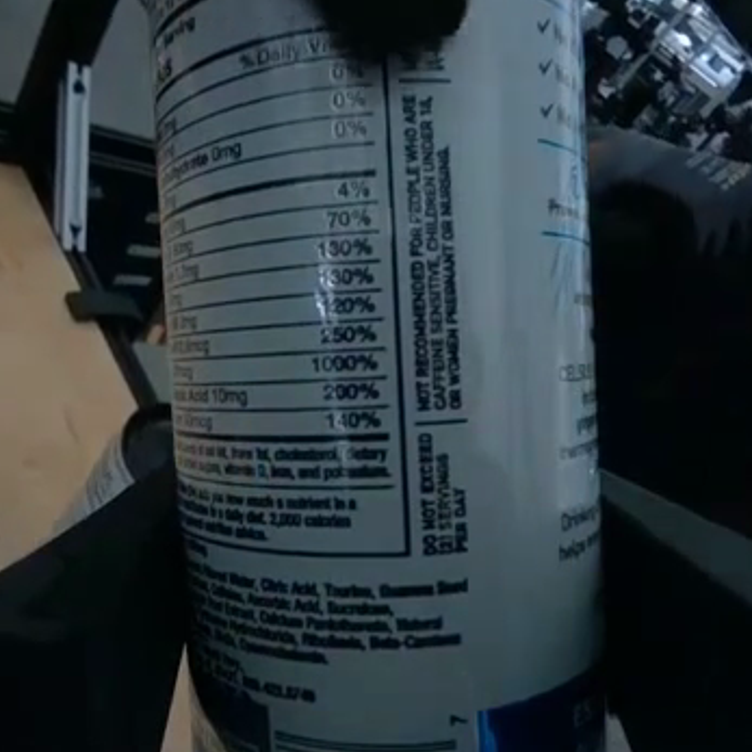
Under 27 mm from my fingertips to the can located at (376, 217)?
no
